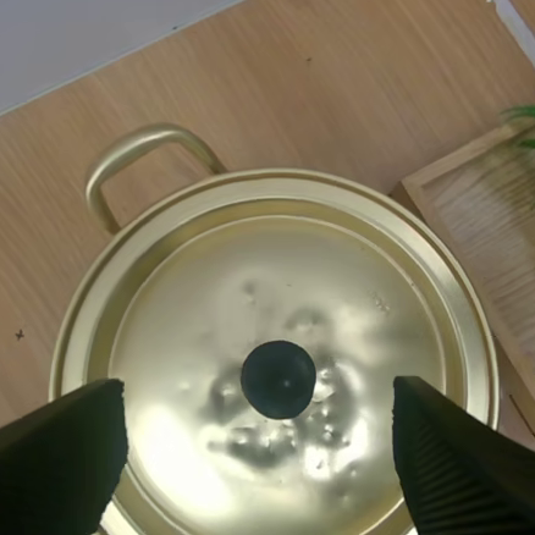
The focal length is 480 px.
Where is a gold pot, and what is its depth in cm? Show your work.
Location: (249, 259)
Endpoints: (62, 330), (496, 413)
Span in pixels = sqrt((496 - 62)**2 + (413 - 330)**2) = 442 px
Real span ~ 17.1 cm
Depth = focal length * real span / span in pixels = 480 * 17.1 / 442 = 18.6 cm
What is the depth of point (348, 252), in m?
0.20
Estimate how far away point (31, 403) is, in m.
0.25
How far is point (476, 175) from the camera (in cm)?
27.1
